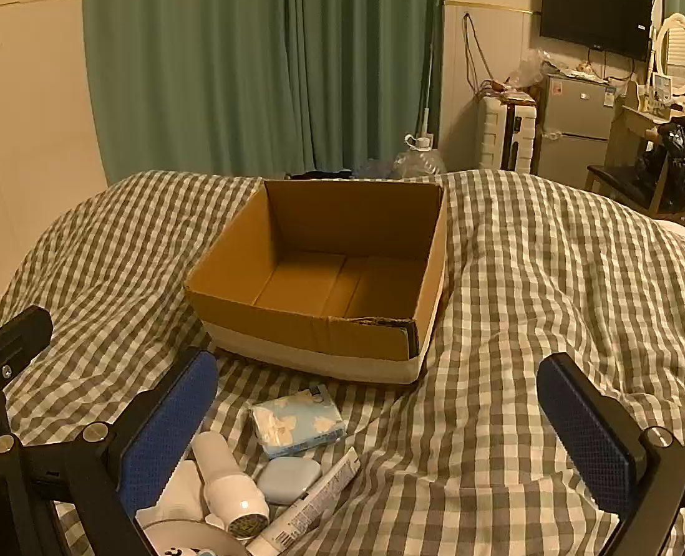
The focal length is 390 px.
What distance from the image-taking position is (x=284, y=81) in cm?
203.0

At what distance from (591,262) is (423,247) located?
0.673 feet

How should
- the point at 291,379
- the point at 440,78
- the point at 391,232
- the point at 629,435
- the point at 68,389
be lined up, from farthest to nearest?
the point at 440,78 > the point at 391,232 > the point at 291,379 > the point at 68,389 > the point at 629,435

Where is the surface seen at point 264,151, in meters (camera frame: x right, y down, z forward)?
(-0.403, -0.634, 1.853)

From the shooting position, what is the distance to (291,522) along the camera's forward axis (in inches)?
8.97

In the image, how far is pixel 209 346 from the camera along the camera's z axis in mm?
409

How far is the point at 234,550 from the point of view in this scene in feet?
0.670

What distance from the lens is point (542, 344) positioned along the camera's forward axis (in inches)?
11.70

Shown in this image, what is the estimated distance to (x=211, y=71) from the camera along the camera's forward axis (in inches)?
52.59

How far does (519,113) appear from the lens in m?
1.569

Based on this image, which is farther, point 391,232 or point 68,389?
point 391,232

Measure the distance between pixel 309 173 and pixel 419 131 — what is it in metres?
0.747

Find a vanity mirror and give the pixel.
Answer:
(678, 54)

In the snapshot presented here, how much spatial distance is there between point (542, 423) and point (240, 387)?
27.4 cm

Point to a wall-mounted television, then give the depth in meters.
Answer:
(594, 12), 1.414 meters

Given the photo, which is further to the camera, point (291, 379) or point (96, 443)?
point (291, 379)

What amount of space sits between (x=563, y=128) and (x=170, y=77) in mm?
1776

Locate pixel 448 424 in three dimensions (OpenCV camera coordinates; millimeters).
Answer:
(76, 111, 266)

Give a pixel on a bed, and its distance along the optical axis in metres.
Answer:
[566, 321], 0.321 metres

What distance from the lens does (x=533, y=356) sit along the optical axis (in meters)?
0.286

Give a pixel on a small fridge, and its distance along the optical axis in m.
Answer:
(575, 121), 1.552 m
